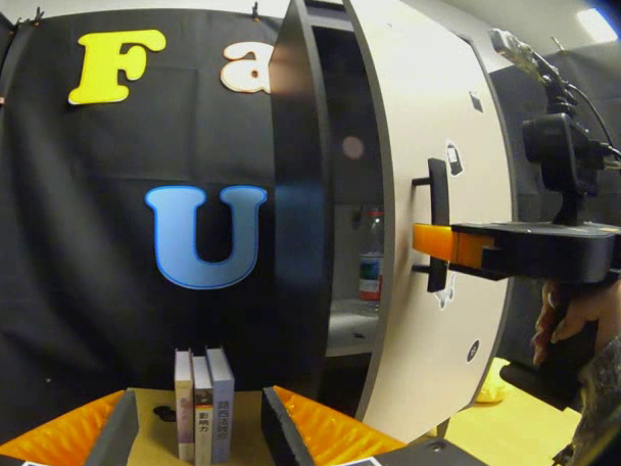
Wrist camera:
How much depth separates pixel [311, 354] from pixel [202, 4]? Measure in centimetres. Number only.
41.6
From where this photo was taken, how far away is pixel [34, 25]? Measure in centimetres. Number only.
59.5
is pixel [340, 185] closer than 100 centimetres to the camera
Yes.
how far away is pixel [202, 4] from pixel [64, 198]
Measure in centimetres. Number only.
92.8
